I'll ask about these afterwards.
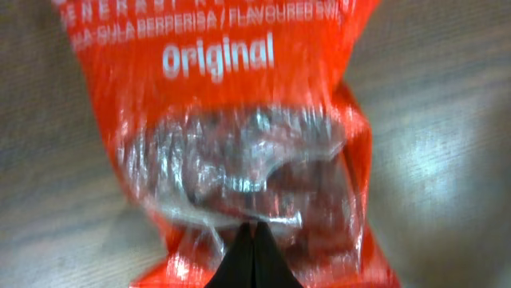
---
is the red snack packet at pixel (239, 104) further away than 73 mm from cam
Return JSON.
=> {"value": true}
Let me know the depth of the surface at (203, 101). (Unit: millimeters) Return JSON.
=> {"value_mm": 96}
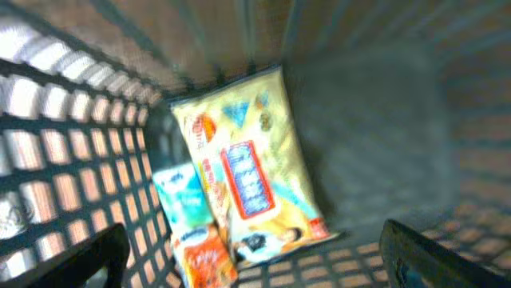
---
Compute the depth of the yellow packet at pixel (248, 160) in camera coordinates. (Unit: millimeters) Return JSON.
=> {"value_mm": 277}
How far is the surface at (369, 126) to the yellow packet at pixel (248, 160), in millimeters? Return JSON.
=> {"value_mm": 149}
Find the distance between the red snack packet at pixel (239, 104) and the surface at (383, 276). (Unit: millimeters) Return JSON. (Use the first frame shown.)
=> {"value_mm": 123}
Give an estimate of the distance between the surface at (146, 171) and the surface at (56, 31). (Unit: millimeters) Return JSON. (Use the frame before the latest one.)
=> {"value_mm": 66}
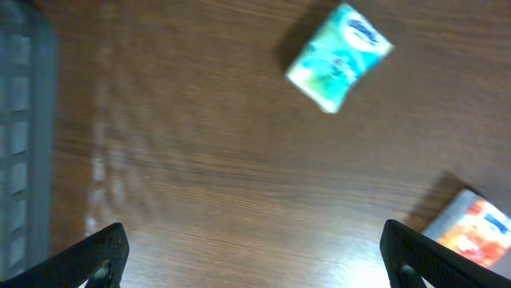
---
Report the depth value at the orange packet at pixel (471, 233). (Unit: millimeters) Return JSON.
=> {"value_mm": 235}
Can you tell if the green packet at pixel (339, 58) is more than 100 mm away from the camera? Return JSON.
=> {"value": true}
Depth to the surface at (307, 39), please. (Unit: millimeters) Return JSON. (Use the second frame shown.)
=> {"value_mm": 238}
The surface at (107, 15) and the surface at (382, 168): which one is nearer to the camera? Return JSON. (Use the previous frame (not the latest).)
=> {"value": "surface at (107, 15)"}
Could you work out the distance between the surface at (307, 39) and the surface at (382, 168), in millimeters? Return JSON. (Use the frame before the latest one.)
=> {"value_mm": 176}
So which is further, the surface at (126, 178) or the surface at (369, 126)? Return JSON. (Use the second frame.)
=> {"value": "surface at (369, 126)"}
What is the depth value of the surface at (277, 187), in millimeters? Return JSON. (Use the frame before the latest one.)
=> {"value_mm": 273}
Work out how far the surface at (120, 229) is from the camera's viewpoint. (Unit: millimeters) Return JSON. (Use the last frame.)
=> {"value_mm": 92}
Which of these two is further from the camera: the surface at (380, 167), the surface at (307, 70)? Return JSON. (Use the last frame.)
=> {"value": "surface at (380, 167)"}
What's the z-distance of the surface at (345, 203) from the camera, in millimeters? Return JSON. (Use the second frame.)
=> {"value_mm": 312}
